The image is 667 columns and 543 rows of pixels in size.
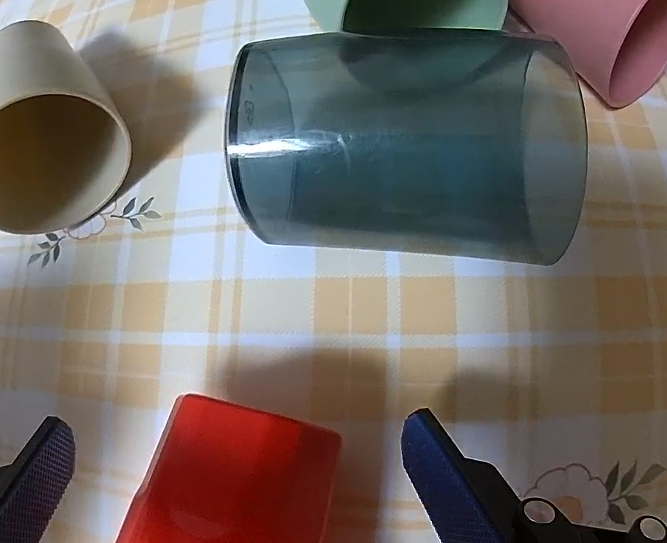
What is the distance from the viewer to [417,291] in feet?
0.503

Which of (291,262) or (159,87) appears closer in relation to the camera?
(291,262)

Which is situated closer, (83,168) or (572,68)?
(572,68)

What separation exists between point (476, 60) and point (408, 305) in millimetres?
82

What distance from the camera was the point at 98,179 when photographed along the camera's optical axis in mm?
176

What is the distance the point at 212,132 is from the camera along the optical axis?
0.182m

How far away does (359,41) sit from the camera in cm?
11.2

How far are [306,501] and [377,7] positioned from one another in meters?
0.190

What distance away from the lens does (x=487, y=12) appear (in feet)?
0.498

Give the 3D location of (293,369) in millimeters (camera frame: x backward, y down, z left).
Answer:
(-150, 33, 13)

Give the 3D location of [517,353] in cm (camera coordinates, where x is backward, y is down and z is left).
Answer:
(-14.4, 2.6, -6.4)

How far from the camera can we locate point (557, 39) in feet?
0.499

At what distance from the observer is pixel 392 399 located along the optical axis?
0.473ft

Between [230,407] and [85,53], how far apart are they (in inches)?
9.03

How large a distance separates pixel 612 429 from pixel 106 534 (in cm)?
19.5

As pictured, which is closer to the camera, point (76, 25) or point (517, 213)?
point (517, 213)

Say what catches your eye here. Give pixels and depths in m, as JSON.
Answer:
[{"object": "red cup", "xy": [219, 541], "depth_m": 0.086}]

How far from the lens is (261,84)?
110 millimetres
